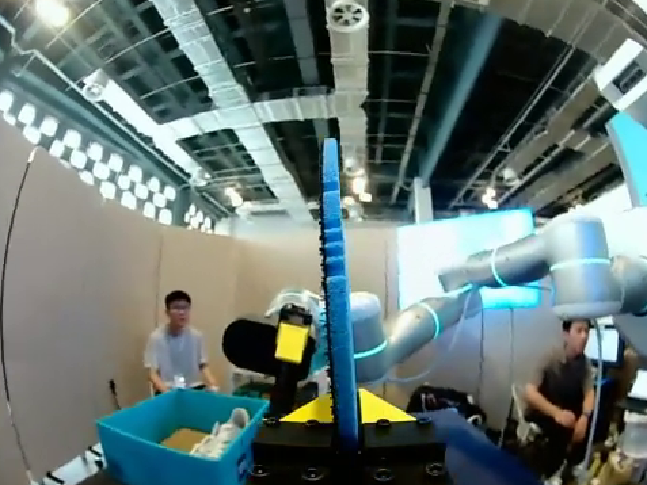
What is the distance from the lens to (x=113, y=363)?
5.139ft

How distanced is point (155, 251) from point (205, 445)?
2.220 meters

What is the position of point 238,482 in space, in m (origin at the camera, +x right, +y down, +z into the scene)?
(-0.176, 0.439, 0.379)

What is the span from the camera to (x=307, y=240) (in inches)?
106.41

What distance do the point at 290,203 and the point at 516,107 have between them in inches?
219.82

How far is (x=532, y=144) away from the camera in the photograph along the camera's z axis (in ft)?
14.301

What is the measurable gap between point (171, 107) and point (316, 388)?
5.623 meters

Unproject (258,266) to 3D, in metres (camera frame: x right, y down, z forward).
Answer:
(-0.644, 0.224, 2.781)

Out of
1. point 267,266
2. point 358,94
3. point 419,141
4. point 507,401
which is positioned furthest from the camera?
point 419,141

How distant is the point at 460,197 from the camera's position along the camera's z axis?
6360 millimetres

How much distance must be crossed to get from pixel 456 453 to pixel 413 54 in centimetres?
484.0

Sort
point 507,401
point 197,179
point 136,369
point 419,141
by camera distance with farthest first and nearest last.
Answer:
point 197,179
point 419,141
point 136,369
point 507,401

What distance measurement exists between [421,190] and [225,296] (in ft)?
17.203

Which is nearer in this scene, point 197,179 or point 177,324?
point 177,324

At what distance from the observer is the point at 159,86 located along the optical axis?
4.145m

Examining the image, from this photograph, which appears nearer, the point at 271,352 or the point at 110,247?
the point at 271,352

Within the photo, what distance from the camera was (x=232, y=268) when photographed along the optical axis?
281.5cm

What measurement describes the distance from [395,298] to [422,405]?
38.69 inches

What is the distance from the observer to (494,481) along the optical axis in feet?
1.233

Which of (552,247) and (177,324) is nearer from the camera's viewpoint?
(552,247)

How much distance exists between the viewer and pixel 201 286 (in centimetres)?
255.2

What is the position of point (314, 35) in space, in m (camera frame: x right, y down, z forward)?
(-0.220, -3.139, 3.505)

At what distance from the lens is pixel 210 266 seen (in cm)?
265.0
